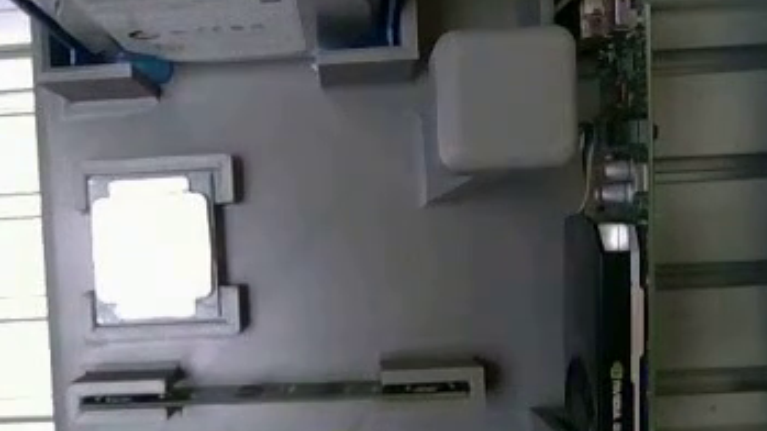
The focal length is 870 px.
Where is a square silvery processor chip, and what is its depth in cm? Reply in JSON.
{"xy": [157, 247], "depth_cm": 30.7}
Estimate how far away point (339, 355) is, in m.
0.319
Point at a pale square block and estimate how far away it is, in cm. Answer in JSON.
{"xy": [504, 95], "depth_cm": 17.7}
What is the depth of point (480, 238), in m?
0.313
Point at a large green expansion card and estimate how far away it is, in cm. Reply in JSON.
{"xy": [614, 302], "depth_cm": 24.1}
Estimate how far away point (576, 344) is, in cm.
27.2
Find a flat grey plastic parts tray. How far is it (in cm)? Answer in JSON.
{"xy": [321, 280], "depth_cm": 31.8}
